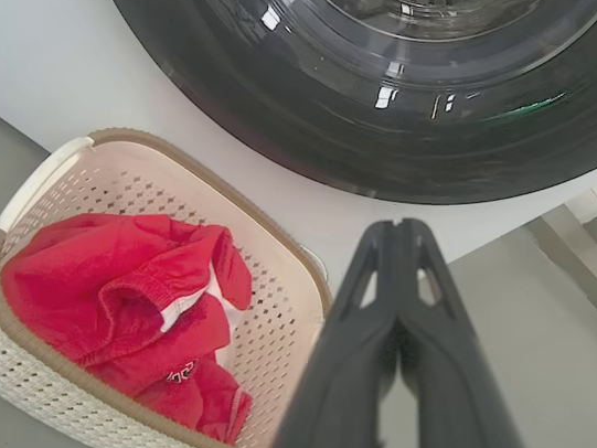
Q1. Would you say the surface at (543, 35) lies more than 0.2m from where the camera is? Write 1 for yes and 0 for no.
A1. 1

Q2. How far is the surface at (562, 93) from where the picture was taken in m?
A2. 0.373

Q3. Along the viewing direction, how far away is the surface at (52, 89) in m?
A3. 0.505

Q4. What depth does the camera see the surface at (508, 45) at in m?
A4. 0.396

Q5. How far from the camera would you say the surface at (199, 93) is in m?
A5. 0.431

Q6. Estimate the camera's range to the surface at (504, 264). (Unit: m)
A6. 1.240

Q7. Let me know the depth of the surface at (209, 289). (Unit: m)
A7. 0.450

